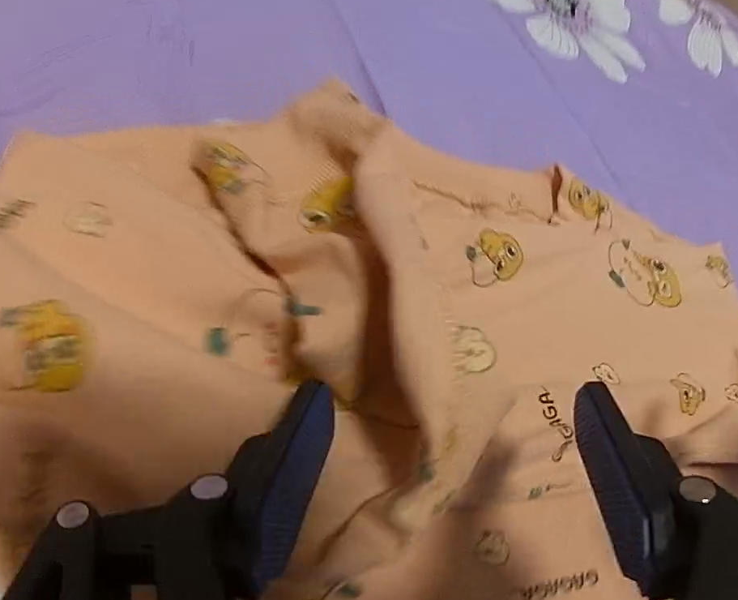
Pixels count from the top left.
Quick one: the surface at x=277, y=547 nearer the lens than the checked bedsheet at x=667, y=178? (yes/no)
This photo doesn't show any checked bedsheet.
I need to know: is the surface at x=251, y=224 over 0.1 m from the camera? (yes/no)
Yes
How far is the surface at x=676, y=556 from me, looking through this camera?
0.059 m
